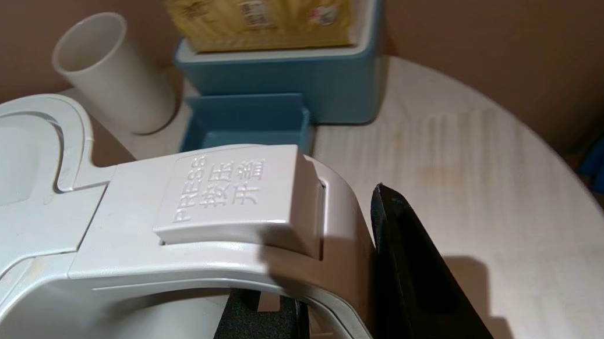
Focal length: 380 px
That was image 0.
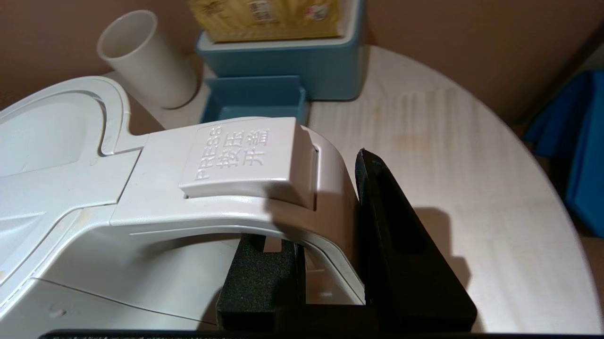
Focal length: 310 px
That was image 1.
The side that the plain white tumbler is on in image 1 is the left.
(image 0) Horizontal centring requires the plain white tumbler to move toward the right.
